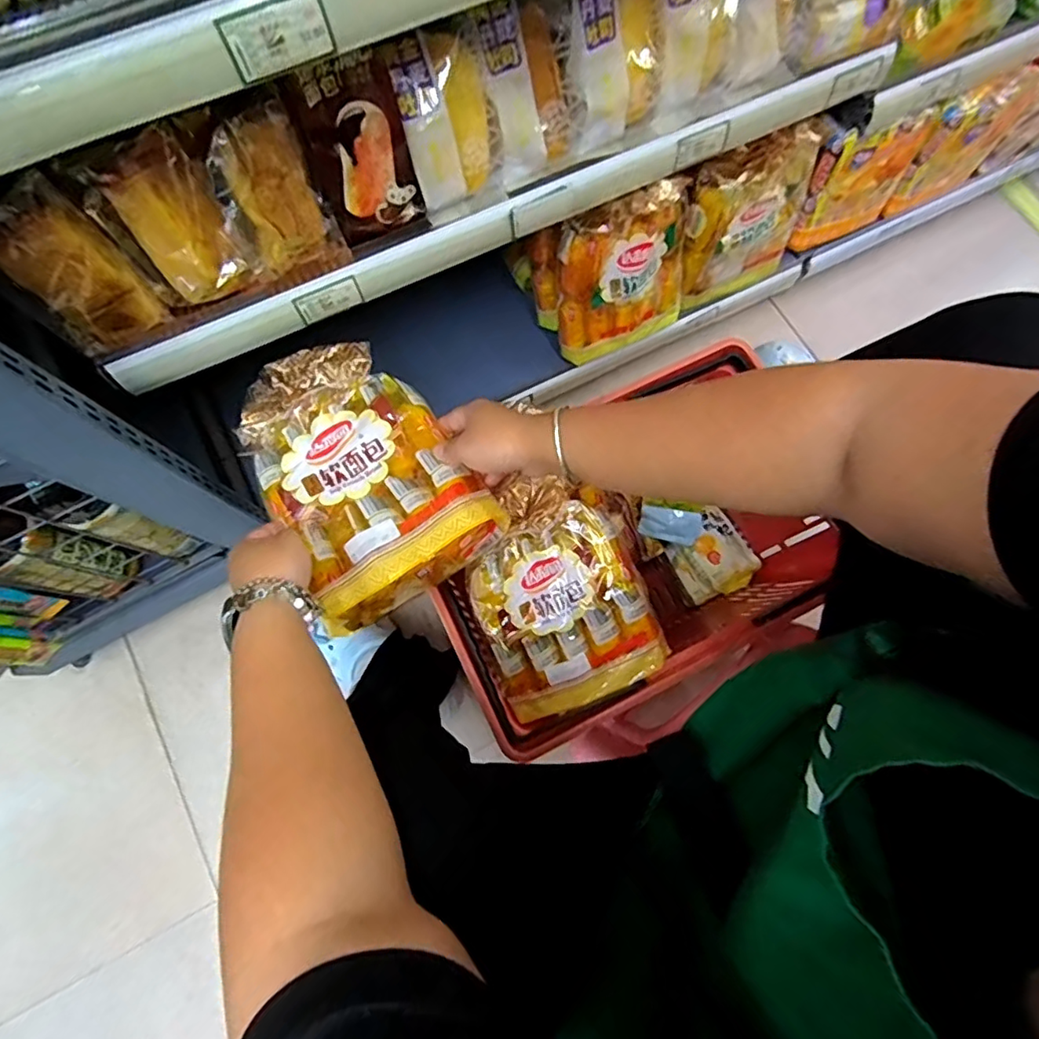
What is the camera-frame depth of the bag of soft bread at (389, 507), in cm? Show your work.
Edge pixels: (283, 358), (426, 589)
True size across the view ≈ 25.9 cm
Size in pixels = √((426 − 283)² + (589 − 358)²) = 272 px
Focal length ≈ 570 px
Distance = focal length × true size / size in pixels = 570 × 25.9 / 272 = 54.3 cm
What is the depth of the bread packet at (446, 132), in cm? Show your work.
Edge pixels: (423, 32), (470, 197)
True size across the view ≈ 15.1 cm
Size in pixels = √((470 − 423)² + (197 − 32)²) = 172 px
Distance = focal length × true size / size in pixels = 570 × 15.1 / 172 = 50.0 cm
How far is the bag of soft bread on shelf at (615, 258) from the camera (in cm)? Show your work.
Edge pixels: (686, 177), (571, 363)
True size across the view ≈ 27.7 cm
Size in pixels = √((686 − 571)² + (363 − 177)²) = 219 px
Distance = focal length × true size / size in pixels = 570 × 27.7 / 219 = 72.1 cm
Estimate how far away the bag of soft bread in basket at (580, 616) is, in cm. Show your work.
Edge pixels: (511, 478), (596, 703)
True size across the view ≈ 26.2 cm
Size in pixels = √((596 − 511)² + (703 − 478)²) = 241 px
Distance = focal length × true size / size in pixels = 570 × 26.2 / 241 = 62.0 cm
